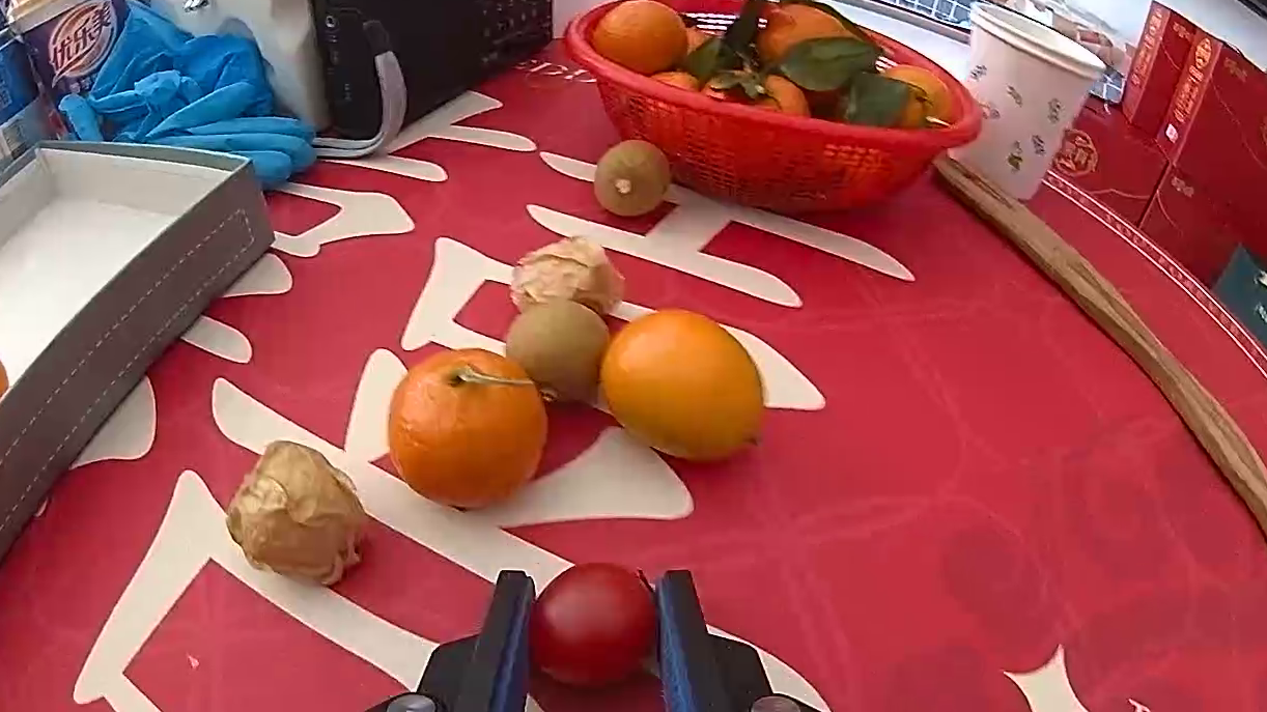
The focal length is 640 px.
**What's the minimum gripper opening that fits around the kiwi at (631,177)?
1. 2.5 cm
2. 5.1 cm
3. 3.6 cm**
1

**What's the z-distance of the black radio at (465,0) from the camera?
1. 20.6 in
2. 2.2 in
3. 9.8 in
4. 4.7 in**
3

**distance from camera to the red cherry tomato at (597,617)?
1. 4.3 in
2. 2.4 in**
1

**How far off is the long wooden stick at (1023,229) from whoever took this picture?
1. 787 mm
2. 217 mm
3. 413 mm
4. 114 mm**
2

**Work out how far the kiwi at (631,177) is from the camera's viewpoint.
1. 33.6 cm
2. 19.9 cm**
2

